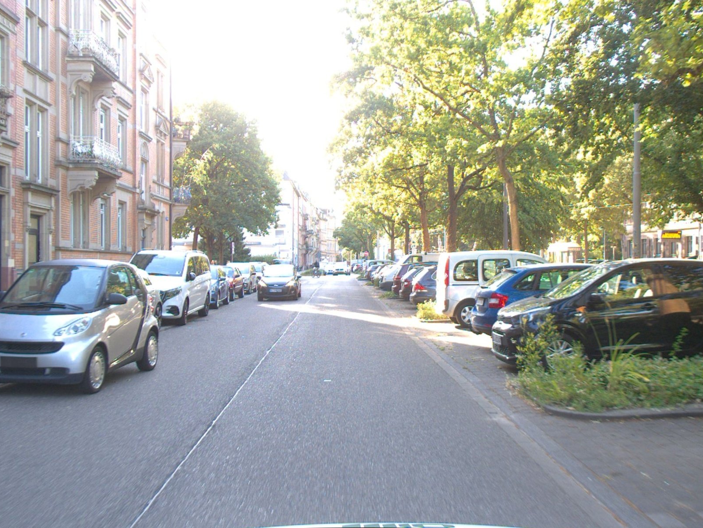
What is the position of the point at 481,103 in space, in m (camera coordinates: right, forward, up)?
(4.23, 23.02, 4.99)

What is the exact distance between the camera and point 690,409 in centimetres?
686

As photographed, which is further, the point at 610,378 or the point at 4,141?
the point at 4,141

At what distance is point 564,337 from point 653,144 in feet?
50.9

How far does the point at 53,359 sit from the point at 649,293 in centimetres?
792

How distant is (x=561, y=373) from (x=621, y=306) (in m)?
2.17

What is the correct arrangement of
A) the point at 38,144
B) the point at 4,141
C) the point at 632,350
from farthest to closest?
the point at 38,144, the point at 4,141, the point at 632,350

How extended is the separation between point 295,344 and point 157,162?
2726 centimetres

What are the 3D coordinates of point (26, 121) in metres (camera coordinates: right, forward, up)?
(-10.22, 22.45, 4.28)

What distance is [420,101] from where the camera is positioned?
23418 mm

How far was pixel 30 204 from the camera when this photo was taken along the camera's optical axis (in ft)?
73.2

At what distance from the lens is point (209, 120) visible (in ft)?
191

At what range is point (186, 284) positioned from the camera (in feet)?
61.9

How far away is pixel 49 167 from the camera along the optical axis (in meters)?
24.2

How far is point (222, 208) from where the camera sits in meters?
59.0

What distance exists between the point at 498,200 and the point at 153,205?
73.0 feet

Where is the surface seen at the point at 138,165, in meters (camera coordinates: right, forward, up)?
(-10.26, 34.22, 4.50)

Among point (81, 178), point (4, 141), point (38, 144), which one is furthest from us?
point (81, 178)

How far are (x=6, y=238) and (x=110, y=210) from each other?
31.2ft

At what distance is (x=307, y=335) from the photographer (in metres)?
15.5

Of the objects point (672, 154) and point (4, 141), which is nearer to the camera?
point (4, 141)

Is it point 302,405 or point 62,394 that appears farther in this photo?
point 62,394

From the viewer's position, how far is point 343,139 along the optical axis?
1314 inches
